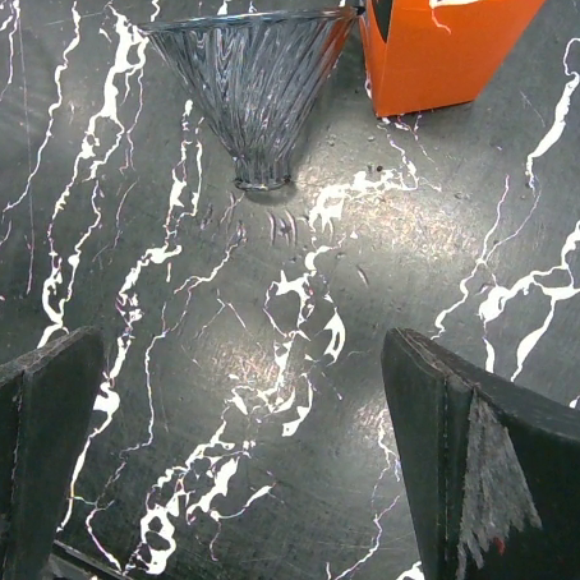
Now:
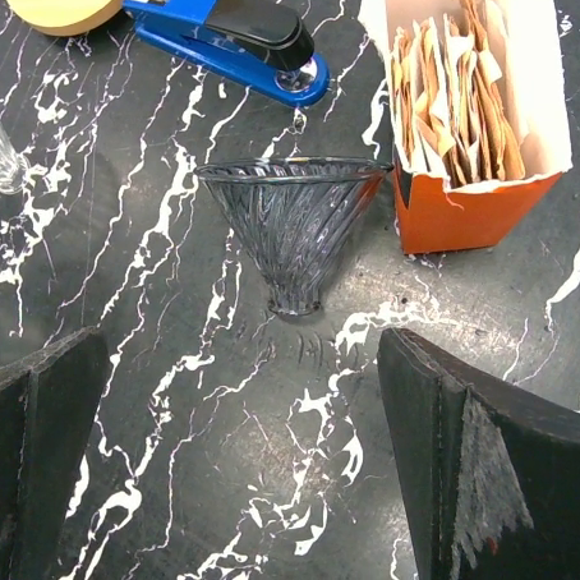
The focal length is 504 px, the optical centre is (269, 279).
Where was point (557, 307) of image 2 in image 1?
[538, 161]
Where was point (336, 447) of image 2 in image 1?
[317, 327]
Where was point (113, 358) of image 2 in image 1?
[71, 259]
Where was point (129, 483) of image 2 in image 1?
[105, 386]
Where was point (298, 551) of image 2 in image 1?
[285, 432]
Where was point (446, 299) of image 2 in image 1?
[424, 163]
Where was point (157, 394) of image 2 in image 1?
[124, 292]
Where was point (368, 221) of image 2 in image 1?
[337, 84]
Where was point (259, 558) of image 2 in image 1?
[247, 444]
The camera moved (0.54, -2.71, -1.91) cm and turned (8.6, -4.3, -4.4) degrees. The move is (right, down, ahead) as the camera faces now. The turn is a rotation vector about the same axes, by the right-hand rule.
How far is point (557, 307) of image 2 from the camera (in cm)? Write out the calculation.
In image 1: (538, 161)
Lens distortion: small
Without the rotation = (538, 161) rotated by (-8.6, 4.3, 4.4) degrees = (588, 258)
Disparity in y = 258 - 307 = -49 px
Pixels from centre = 258 - 279 = -21 px
Depth = (focal length × move down - pixels from centre × move ahead) / disparity = (504 × (-2.71) - (-21) × (-1.91)) / (-49) = (-1365.84 - 40.11) / (-49) = -1405.95 / (-49) = 28.7 cm
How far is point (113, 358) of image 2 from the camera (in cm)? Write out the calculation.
In image 1: (71, 259)
Lens distortion: small
Without the rotation = (71, 259) rotated by (-8.6, 4.3, 4.4) degrees = (112, 321)
Disparity in y = 321 - 358 = -37 px
Pixels from centre = 321 - 279 = 42 px
Depth = (focal length × move down - pixels from centre × move ahead) / disparity = (504 × (-2.71) - 42 × (-1.91)) / (-37) = (-1365.84 - (-80.22)) / (-37) = -1285.62 / (-37) = 34.7 cm
